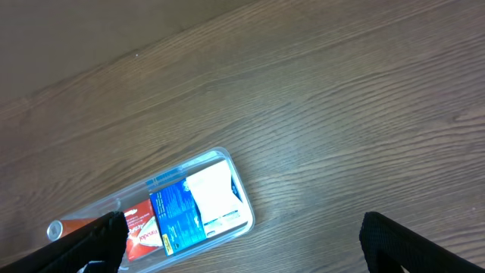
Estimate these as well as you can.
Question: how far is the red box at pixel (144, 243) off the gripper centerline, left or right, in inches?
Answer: Left by 6.8in

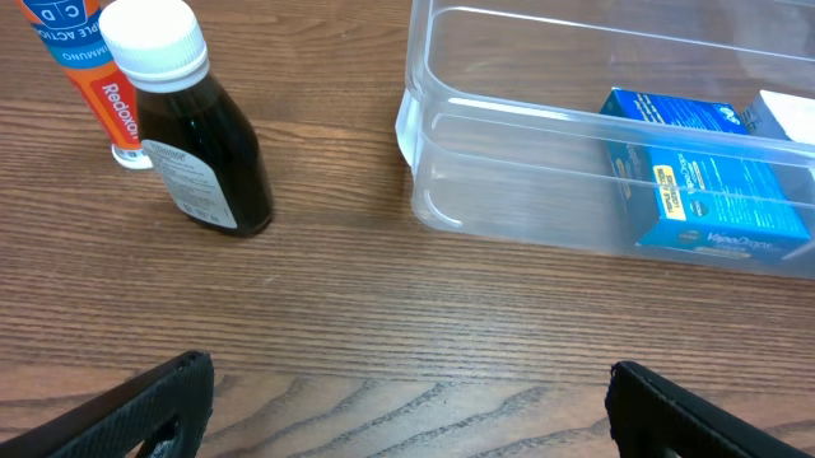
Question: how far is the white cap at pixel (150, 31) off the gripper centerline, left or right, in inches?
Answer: Left by 3.4in

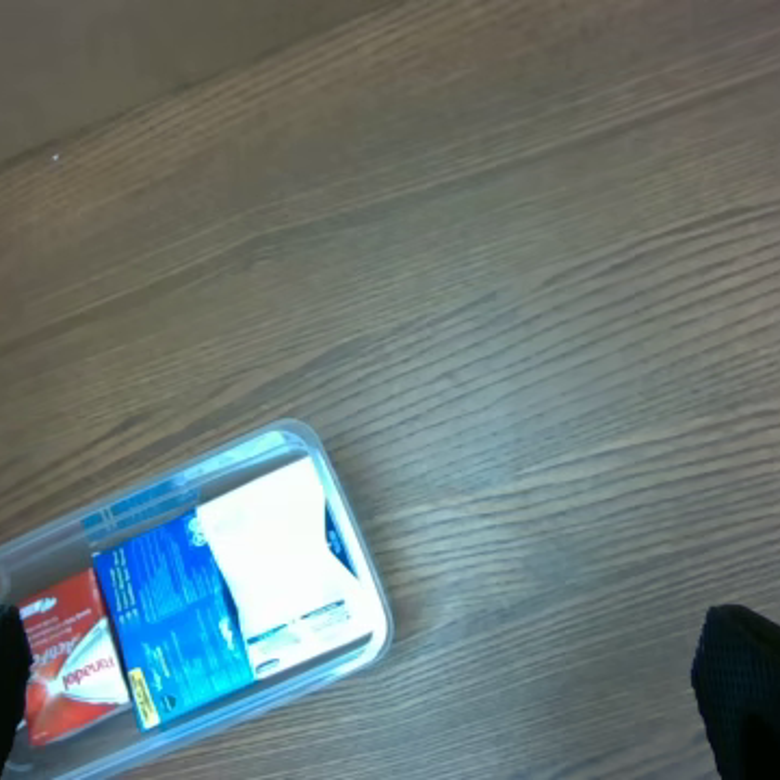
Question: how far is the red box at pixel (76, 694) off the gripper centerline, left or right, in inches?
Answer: Left by 6.8in

